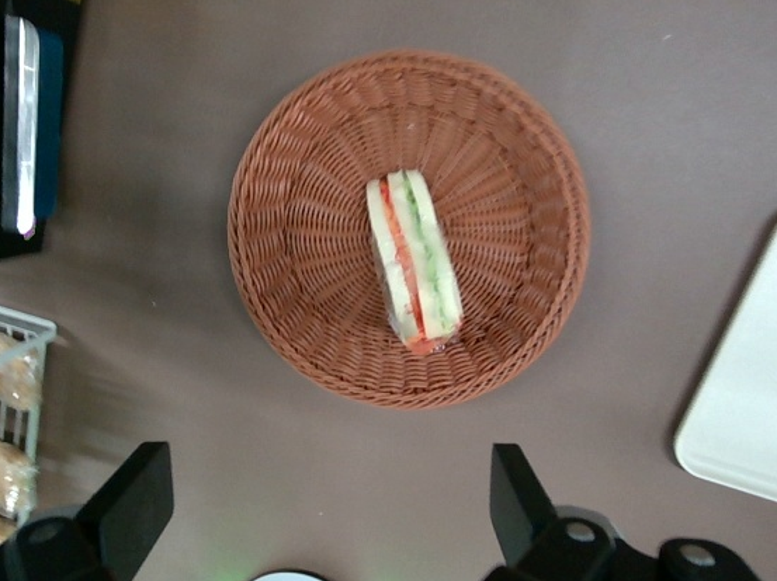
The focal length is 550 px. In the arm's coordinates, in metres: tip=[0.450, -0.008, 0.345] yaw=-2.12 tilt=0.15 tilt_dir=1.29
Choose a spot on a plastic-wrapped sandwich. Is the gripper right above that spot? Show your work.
Plastic-wrapped sandwich: pixel (423, 303)
Going straight down, the gripper lands at: (404, 281)
Error right in the image ≈ 0.014 m
Error up in the image ≈ -0.015 m
Image right, in the arm's axes = (cos(yaw), sin(yaw)) = (cos(-2.12), sin(-2.12)) = (-0.522, -0.853)
Image up, in the arm's axes = (-sin(yaw), cos(yaw)) = (0.853, -0.522)
Move = error right × image right + error up × image up = 0.014 × (-0.522, -0.853) + (-0.015) × (0.853, -0.522) = (-0.020, -0.004) m
Goal = tip + move = (0.450, -0.008) + (-0.020, -0.004) = (0.430, -0.012) m
Length of the move = √((-0.020)² + (-0.004)²) = 0.02040 m
Lined up (within 0.02 m)? 0.02040 ≥ 0.02, so no
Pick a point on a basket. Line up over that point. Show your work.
Basket: pixel (443, 115)
Going straight down, the gripper lands at: (404, 281)
Error right in the image ≈ 0.024 m
Error up in the image ≈ 0.123 m
Image right, in the arm's axes = (cos(yaw), sin(yaw)) = (cos(-2.12), sin(-2.12)) = (-0.522, -0.853)
Image up, in the arm's axes = (-sin(yaw), cos(yaw)) = (0.853, -0.522)
Move = error right × image right + error up × image up = 0.024 × (-0.522, -0.853) + 0.123 × (0.853, -0.522) = (0.092, -0.085) m
Goal = tip + move = (0.450, -0.008) + (0.092, -0.085) = (0.542, -0.093) m
Length of the move = √(0.092² + (-0.085)²) = 0.125 m
Lined up before moving (within 0.02 m)? 0.125 ≥ 0.02, so no
